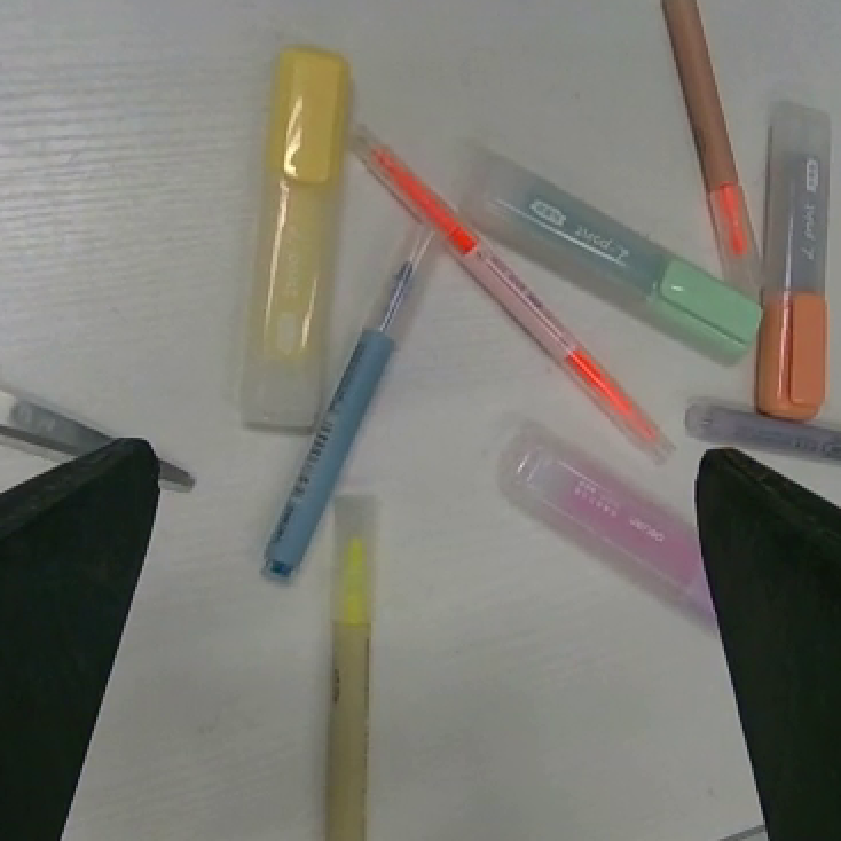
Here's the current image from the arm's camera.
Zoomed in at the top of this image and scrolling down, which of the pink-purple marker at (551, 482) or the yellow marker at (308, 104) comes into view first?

The yellow marker.

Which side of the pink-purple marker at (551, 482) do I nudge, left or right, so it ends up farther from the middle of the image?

Left.

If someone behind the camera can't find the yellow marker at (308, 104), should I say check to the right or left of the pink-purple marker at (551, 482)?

Left.

